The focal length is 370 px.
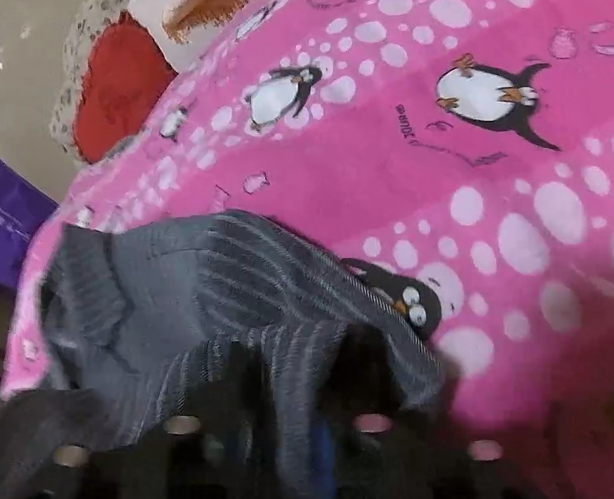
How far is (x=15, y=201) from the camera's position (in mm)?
632

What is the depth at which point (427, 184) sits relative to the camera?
0.137 meters

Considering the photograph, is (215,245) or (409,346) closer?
(409,346)

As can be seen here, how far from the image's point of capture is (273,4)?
261mm

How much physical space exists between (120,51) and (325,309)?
0.850 meters

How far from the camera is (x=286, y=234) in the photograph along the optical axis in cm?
15.0

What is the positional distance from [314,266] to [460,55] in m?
0.116

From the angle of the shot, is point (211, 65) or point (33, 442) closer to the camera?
point (33, 442)

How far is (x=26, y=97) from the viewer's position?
1108 millimetres

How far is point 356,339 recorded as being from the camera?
4.68 inches

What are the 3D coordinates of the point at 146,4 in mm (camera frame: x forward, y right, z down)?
(611, -328, -537)

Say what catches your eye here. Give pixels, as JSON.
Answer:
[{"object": "sweater", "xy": [158, 297]}]

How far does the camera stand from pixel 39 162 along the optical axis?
1.372m

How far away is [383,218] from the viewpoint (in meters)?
0.142

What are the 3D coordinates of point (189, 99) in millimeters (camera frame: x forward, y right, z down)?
(288, -99, -131)

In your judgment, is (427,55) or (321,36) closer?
(427,55)

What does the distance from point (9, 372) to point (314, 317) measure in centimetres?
62.3

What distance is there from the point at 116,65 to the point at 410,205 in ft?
2.763
